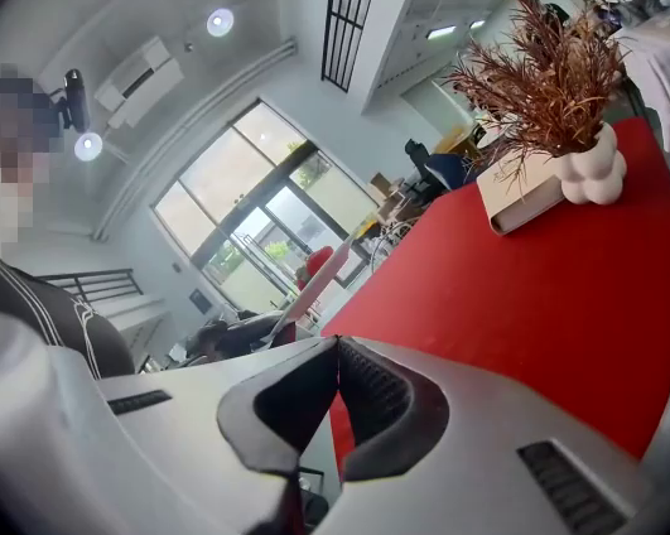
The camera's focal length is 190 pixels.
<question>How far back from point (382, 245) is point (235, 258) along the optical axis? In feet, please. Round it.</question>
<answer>~3 ft</answer>
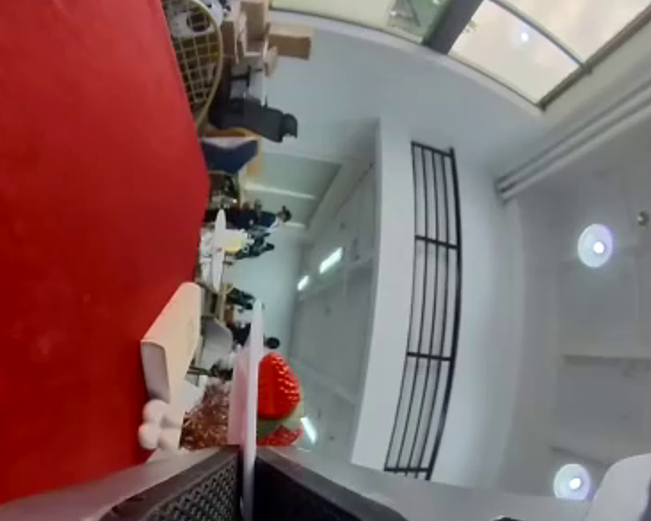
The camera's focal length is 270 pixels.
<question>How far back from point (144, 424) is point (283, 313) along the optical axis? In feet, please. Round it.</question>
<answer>~18 ft</answer>
